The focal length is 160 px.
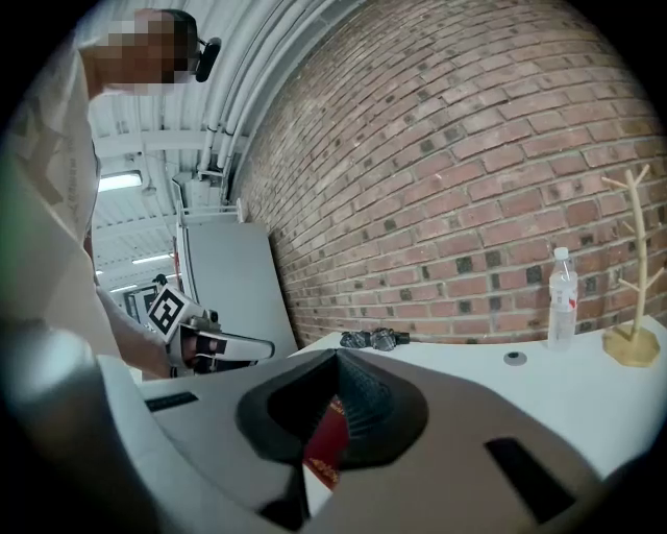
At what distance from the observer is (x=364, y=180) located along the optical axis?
515 millimetres

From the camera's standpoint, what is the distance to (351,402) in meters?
0.08

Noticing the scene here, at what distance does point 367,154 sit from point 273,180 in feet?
2.55

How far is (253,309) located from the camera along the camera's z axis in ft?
2.89

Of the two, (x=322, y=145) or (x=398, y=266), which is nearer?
(x=398, y=266)

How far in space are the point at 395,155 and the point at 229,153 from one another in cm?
173.3

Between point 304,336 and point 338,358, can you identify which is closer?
point 338,358

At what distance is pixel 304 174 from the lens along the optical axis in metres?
0.73

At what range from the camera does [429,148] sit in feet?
1.12

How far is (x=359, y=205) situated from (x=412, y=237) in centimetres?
22.8

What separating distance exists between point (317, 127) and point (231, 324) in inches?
44.85

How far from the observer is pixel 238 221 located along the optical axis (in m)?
1.44

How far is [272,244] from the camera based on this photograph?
1139mm

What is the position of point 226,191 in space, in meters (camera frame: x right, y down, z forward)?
(-1.538, -1.135, 1.802)

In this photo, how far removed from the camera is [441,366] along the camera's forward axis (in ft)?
1.06

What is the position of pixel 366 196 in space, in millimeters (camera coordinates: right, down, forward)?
(105, -270, 523)

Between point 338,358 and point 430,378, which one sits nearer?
point 430,378

